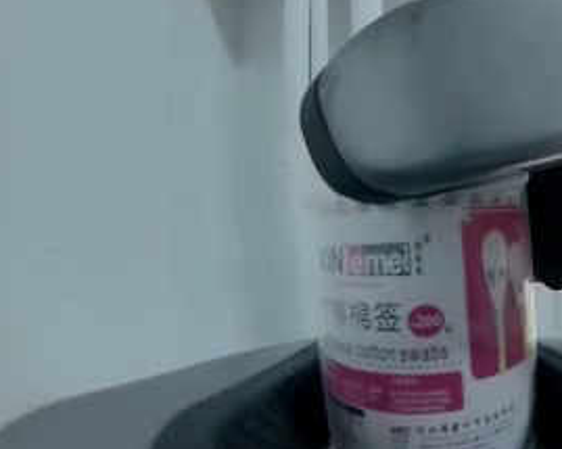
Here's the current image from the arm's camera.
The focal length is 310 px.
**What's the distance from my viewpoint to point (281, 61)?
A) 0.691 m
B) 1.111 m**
B) 1.111 m

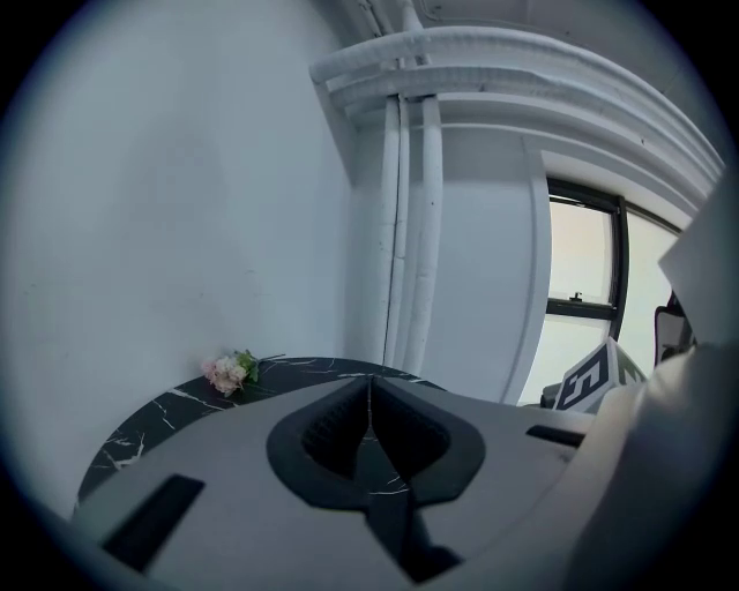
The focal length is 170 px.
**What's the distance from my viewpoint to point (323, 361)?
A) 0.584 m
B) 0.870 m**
A) 0.584 m

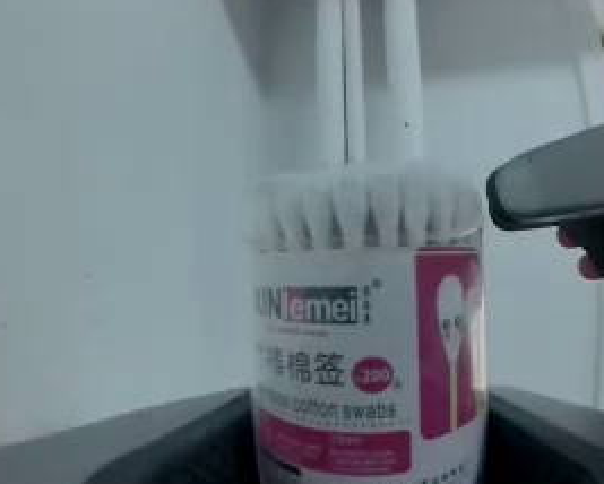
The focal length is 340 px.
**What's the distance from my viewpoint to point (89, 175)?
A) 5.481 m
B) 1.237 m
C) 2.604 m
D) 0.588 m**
D) 0.588 m

